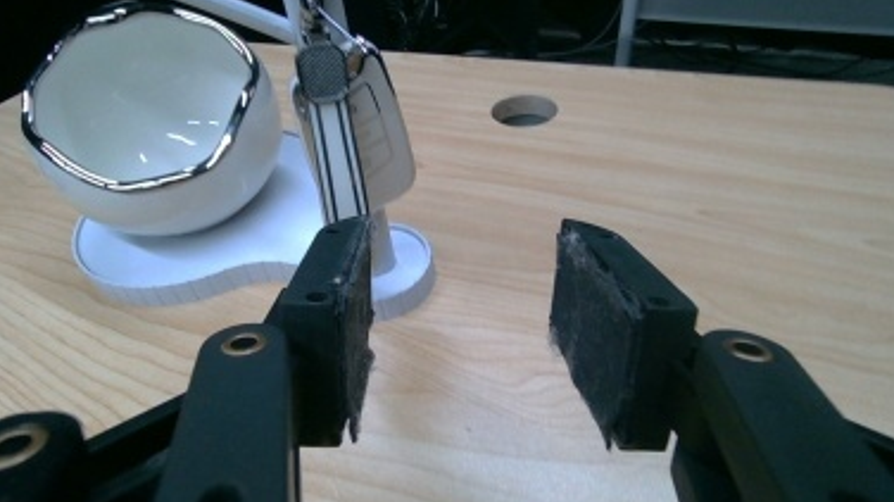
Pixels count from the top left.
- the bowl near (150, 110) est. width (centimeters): 13
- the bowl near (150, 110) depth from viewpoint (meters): 0.32
